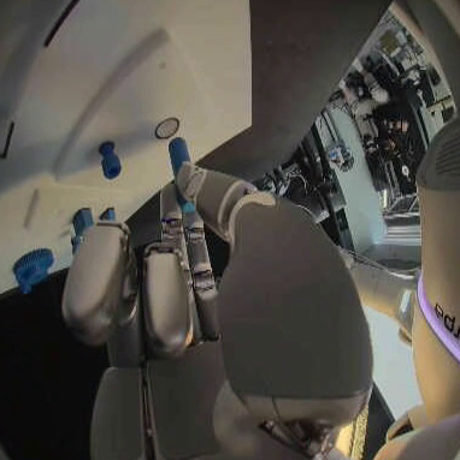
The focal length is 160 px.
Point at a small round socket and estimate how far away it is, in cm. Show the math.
Pixel: (165, 127)
Opposite edges: (157, 138), (177, 118)
Apparent size = sqrt((177 - 157)**2 + (138 - 118)**2) = 28 px
Actual size ~ 2.2 cm
Depth = focal length * actual size / apparent size = 160 * 2.2 / 28 = 12.6 cm
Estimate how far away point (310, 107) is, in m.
0.235
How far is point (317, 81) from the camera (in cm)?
16.3
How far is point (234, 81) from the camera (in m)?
0.114
